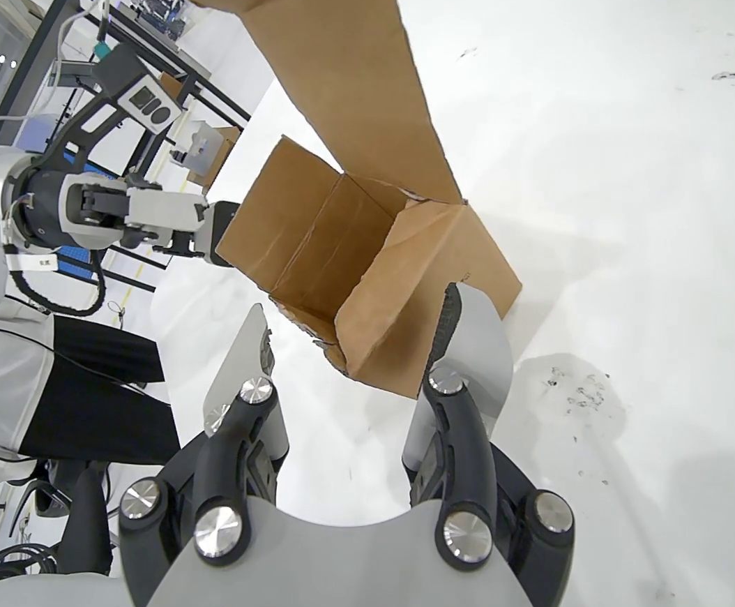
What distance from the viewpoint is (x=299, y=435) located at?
0.24 meters

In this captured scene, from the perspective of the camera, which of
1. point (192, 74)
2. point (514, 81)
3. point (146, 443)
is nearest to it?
point (514, 81)

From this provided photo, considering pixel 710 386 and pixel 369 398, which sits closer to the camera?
pixel 710 386

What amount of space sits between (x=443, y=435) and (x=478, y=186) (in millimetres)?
182

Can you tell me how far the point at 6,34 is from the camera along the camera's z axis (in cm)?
358.1

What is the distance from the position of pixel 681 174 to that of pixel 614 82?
7.1cm

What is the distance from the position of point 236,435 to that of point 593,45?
0.28 m

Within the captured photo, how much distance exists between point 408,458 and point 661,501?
0.341 ft

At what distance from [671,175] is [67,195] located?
1.092 ft

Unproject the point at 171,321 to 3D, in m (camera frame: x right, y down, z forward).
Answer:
(-0.295, 0.030, 0.483)

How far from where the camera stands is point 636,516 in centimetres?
11.9

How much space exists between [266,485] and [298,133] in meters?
0.42

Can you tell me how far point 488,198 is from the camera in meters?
0.21

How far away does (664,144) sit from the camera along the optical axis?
0.15 meters

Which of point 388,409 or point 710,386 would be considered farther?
point 388,409

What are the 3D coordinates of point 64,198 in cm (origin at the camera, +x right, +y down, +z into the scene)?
(-19.4, -6.6, 20.2)

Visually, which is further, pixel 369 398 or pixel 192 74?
pixel 192 74

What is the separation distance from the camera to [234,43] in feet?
11.29

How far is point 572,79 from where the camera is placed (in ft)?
0.65

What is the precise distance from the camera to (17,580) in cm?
26.1

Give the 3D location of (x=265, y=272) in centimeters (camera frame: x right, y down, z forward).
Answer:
(-5.6, -1.4, 17.5)

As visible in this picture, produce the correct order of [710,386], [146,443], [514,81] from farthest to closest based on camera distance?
[146,443]
[514,81]
[710,386]

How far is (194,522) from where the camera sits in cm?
5.9
